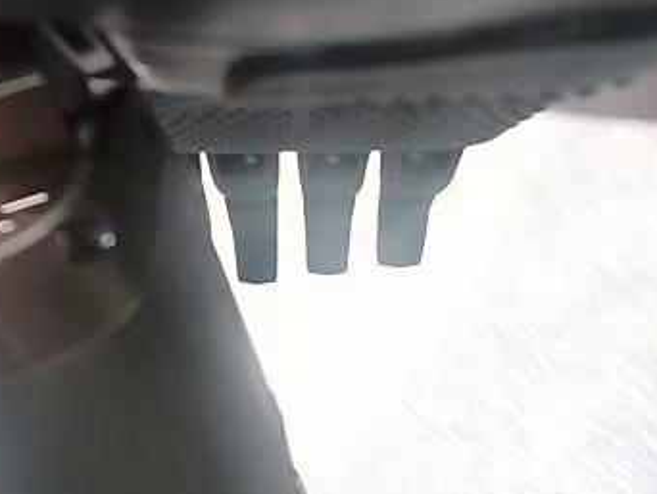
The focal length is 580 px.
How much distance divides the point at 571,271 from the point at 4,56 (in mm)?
581

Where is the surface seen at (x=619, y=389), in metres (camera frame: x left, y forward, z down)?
(-0.231, 0.471, 0.114)

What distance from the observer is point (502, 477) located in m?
0.464

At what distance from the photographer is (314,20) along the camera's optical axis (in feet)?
0.166

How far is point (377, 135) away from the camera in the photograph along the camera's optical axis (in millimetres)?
73

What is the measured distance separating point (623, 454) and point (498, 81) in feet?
1.514

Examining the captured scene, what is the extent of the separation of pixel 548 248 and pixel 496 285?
0.202ft

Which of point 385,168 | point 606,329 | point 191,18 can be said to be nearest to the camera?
point 191,18

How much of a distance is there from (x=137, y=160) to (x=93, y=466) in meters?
0.033

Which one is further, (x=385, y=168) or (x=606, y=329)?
(x=606, y=329)

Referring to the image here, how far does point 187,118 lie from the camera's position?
0.064 meters

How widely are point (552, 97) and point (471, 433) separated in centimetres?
48.6

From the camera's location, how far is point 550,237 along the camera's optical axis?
2.010ft

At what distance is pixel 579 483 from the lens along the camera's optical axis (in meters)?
0.436

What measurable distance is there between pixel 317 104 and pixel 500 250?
0.599 meters

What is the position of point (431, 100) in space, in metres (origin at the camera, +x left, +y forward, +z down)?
(-0.011, 0.063, -0.015)

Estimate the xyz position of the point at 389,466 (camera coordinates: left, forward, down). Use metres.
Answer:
(-0.057, 0.521, 0.203)

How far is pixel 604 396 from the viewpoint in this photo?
472 millimetres

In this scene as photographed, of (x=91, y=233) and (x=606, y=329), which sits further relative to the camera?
(x=606, y=329)

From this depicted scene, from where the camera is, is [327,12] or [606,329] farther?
[606,329]

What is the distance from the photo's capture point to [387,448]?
1.746 ft

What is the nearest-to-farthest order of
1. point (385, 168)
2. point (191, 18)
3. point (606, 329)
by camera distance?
point (191, 18), point (385, 168), point (606, 329)

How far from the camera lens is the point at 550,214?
0.634 metres
